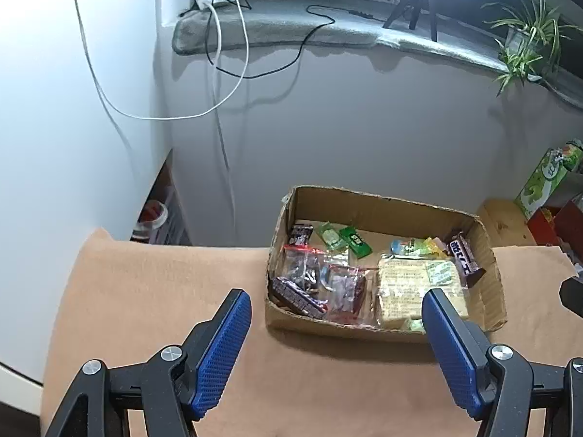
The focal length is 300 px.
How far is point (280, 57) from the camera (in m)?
0.540
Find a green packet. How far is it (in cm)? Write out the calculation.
Location: (348, 233)
Endpoints: (344, 228), (366, 255)
Size in the image = √((366 − 344)² + (255 − 228)²) = 35 px
Physical size ≈ 4.6 cm
Depth = focal length × physical size ÷ size in the image = 300 × 4.6 ÷ 35 = 39.4 cm
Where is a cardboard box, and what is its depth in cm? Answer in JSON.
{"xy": [381, 219], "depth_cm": 38.6}
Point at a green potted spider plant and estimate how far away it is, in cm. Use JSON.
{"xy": [529, 52], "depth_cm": 49.1}
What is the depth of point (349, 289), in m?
0.289
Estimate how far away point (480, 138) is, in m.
0.726
